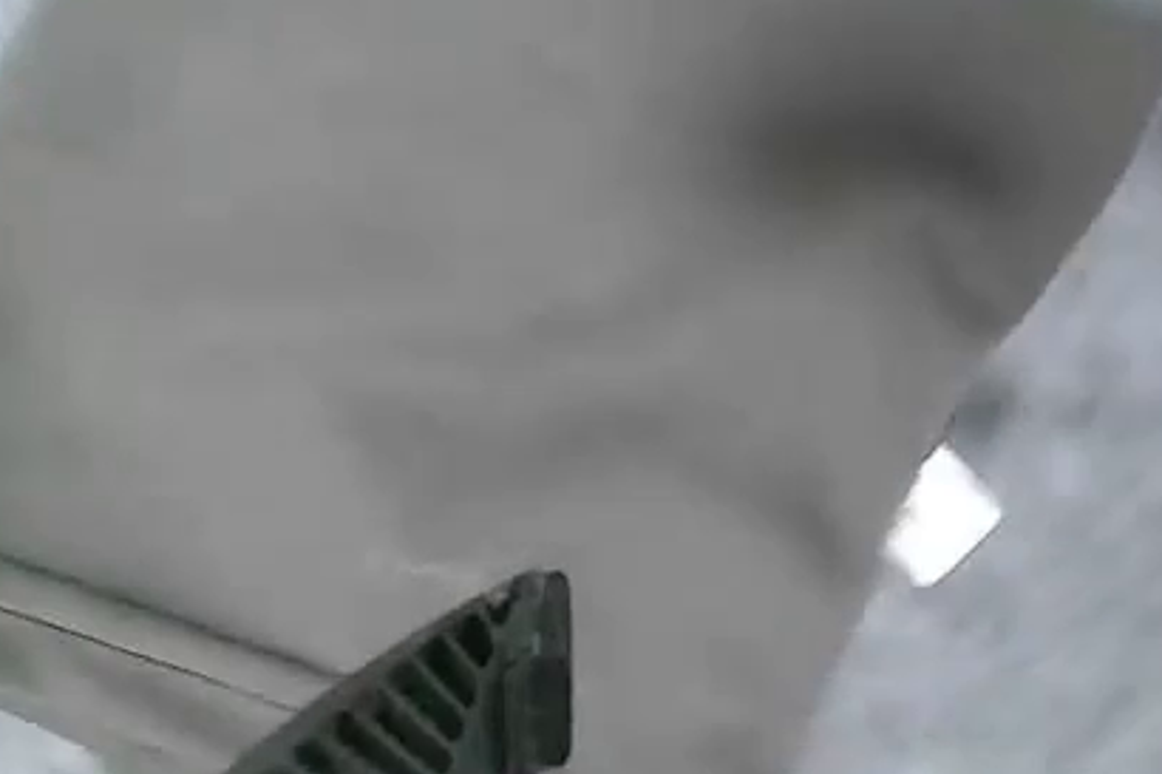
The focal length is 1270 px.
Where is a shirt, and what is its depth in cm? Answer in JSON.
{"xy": [466, 262], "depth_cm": 21.1}
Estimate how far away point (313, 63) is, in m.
0.208
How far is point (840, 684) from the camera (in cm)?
21.8
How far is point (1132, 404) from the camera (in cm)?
20.6
